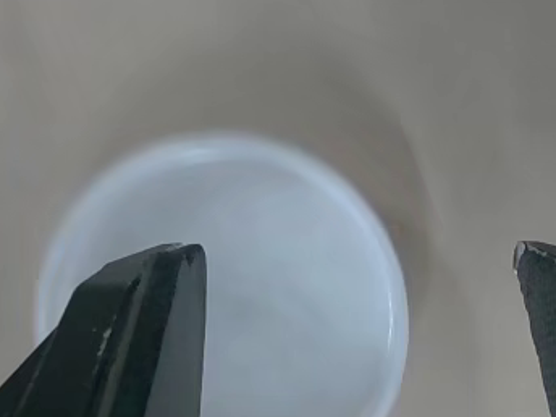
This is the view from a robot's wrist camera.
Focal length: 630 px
- measured depth of point (70, 312): 7 centimeters
- straight-line distance point (527, 244) to point (151, 264): 6 centimeters
- point (527, 251) depth: 10 centimeters
- camera depth of point (527, 244): 10 centimeters
- camera-to-point (151, 264) distance: 8 centimeters
- range point (70, 312) to point (527, 251): 7 centimeters
